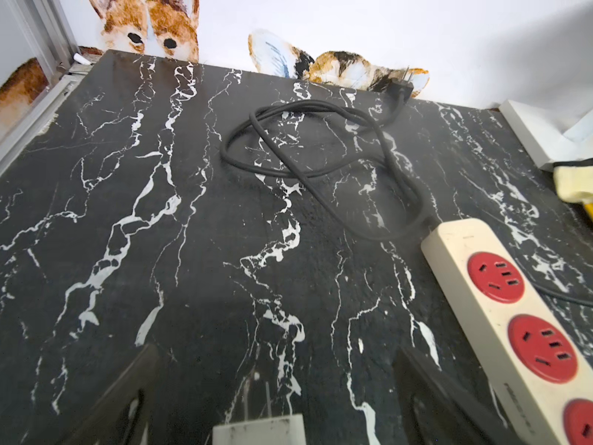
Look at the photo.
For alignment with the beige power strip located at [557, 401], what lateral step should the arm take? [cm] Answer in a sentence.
The off-center distance of the beige power strip located at [557, 401] from the gripper centerline is 16.1 cm right.
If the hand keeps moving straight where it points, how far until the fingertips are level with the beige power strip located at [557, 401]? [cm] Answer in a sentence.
For the fingertips to be even with the beige power strip located at [557, 401], the arm must advance 2.0 cm.
